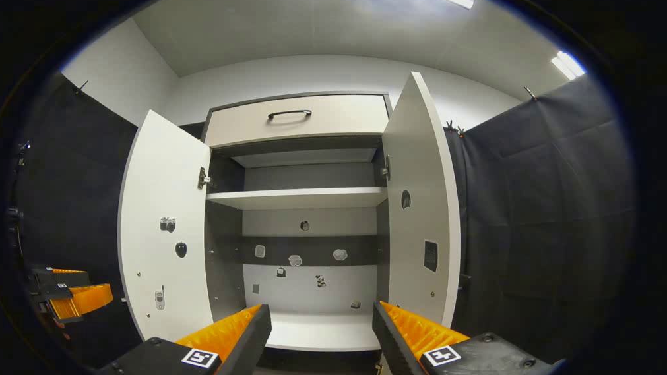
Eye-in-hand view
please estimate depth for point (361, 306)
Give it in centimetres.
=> ~30.0 centimetres.
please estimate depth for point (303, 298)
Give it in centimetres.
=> ~30.2 centimetres.
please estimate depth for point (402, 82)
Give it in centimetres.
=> ~74.9 centimetres.
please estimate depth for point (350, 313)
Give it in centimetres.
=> ~29.1 centimetres.
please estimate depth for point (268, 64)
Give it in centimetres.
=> ~75.3 centimetres.
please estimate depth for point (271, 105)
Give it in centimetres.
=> ~25.2 centimetres.
